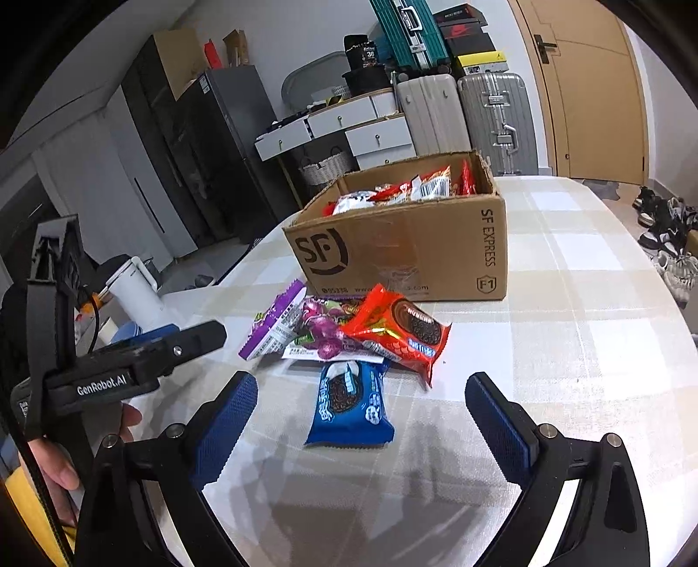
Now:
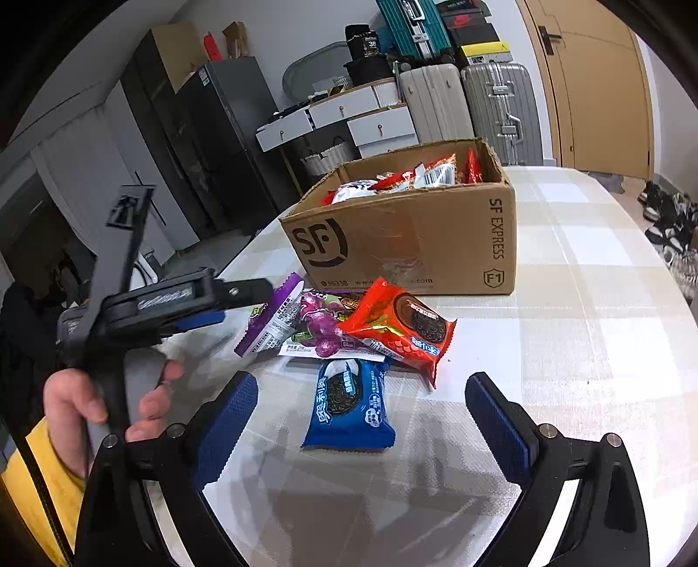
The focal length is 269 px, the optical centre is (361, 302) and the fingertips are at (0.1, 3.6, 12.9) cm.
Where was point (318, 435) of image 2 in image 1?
[320, 432]
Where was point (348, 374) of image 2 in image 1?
[349, 375]
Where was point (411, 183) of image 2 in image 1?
[408, 195]
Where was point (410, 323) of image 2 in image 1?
[407, 326]
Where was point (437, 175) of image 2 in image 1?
[432, 187]
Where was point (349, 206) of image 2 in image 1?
[349, 217]
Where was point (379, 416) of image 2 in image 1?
[379, 413]
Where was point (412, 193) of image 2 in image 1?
[409, 205]
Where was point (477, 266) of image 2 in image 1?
[470, 273]
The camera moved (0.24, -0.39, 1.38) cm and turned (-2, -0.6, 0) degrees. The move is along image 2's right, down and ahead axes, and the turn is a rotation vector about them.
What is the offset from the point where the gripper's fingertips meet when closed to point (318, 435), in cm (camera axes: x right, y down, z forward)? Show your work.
In image 1: (320, 432)
Lens distortion: large, but it has little effect on this depth
Without the rotation = (320, 432) rotated by (2, 0.6, 0) degrees = (324, 420)
Shift in y = 420 - 435 = -15 px
Pixels from centre = 420 - 302 = 118 px
Depth = (focal length * move down - pixels from centre * move ahead) / shift = (269 * (-0.39) - 118 * 1.38) / (-15) = (-104.91 - 162.84) / (-15) = -267.75 / (-15) = 17.9 cm
Right of the camera ~ -3.2 cm
Down from the camera ~ 9.7 cm
From the fingertips = (right, down, depth) - fingertips = (-3.2, 9.7, 17.9) - (0.1, 3.6, 12.9) = (-3.3, 6.1, 5.0) cm
If I closed now, would that point be between the fingertips? no
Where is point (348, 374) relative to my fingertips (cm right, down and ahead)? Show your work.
In image 1: (349, 375)
Lens distortion: small
Without the rotation = (349, 375) rotated by (2, 0.6, 0) degrees = (352, 365)
Shift in y = 365 - 374 = -9 px, too small to triangulate
Estimated depth ~ 20.0 cm
Right of the camera ~ -1.0 cm
Down from the camera ~ 5.5 cm
From the fingertips = (right, down, depth) - fingertips = (-1.0, 5.5, 20.0) - (0.1, 3.6, 12.9) = (-1.1, 1.9, 7.1) cm
If I closed now, would that point be between the fingertips? no
